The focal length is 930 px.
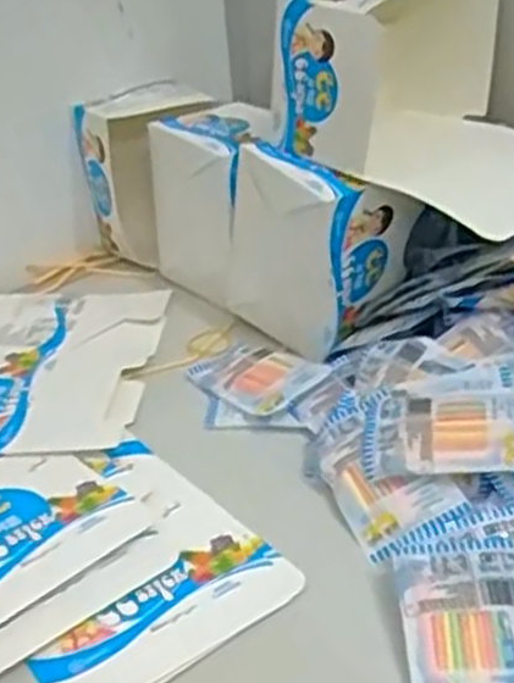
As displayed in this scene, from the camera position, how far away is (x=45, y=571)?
51.9 cm

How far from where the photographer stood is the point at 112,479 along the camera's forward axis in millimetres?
593

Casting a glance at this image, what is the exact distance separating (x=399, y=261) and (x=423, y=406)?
0.559ft

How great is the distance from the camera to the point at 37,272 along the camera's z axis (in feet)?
2.844

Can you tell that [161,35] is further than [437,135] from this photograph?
Yes

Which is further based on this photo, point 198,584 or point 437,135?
point 437,135

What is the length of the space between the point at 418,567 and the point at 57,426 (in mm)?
272

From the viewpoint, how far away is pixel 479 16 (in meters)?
0.700

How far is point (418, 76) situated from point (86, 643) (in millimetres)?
500

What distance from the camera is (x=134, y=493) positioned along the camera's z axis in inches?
22.68

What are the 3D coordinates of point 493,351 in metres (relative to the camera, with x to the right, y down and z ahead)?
(0.153, 0.007, 0.601)

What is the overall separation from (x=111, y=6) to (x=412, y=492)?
53.9cm

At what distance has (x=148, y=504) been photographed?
1.863 ft

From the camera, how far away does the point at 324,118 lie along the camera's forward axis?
2.138 feet

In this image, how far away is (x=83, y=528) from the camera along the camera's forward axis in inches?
21.52

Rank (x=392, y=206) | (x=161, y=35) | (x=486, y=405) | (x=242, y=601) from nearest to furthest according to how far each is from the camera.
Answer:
(x=242, y=601) < (x=486, y=405) < (x=392, y=206) < (x=161, y=35)

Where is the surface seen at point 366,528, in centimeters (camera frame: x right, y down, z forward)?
(6.4, 10.9, 53.9)

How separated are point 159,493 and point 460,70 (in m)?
0.402

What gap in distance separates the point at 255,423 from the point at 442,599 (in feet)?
0.694

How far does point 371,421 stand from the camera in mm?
581

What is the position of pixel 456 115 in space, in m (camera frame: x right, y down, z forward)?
(0.156, -0.177, 0.735)

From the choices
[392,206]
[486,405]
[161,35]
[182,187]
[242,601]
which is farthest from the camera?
[161,35]

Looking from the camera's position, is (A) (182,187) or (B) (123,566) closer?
(B) (123,566)
